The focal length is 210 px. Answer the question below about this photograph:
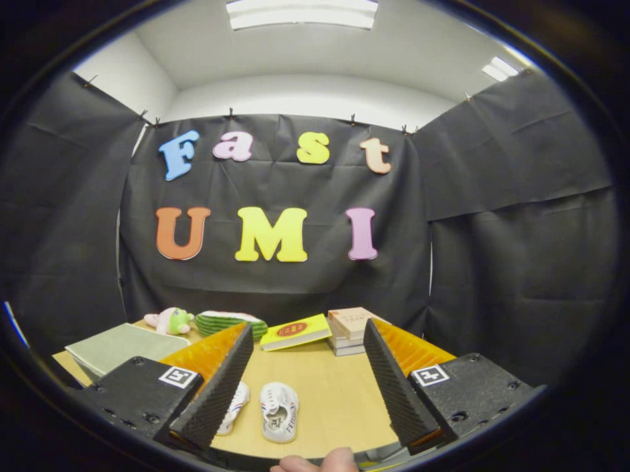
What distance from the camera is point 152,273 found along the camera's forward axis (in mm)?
933

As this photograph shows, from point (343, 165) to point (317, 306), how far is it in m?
0.891

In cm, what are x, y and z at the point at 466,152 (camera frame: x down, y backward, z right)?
(-50.6, -82.9, 79.2)

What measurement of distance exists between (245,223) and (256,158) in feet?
1.375

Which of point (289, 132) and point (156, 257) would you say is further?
point (289, 132)

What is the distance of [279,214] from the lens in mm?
1073

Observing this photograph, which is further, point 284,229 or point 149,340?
point 284,229

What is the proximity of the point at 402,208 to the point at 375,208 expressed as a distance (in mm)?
177

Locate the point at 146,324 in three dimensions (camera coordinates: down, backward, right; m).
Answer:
(0.447, -0.659, -0.748)

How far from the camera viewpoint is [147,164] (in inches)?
38.44

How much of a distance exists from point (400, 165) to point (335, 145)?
0.418 metres

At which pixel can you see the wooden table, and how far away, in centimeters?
[331, 393], 37.4 centimeters

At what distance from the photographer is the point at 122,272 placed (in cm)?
88.2

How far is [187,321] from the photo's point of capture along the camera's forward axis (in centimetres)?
71.7

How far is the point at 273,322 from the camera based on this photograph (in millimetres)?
993

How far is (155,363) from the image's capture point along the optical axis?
0.190ft

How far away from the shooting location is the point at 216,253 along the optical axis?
3.294ft
